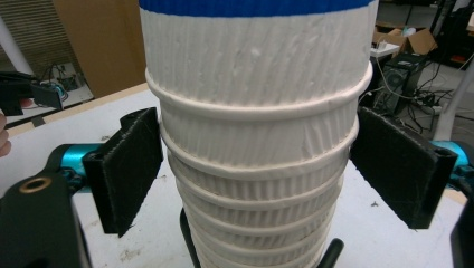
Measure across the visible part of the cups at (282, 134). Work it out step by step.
Physical span ≈ 6.1 cm
Edges: (161, 134), (356, 134)
Apparent span = 356 − 161 = 195 px
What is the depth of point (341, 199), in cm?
30.7
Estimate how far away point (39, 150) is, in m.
0.422
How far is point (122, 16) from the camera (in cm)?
161.0
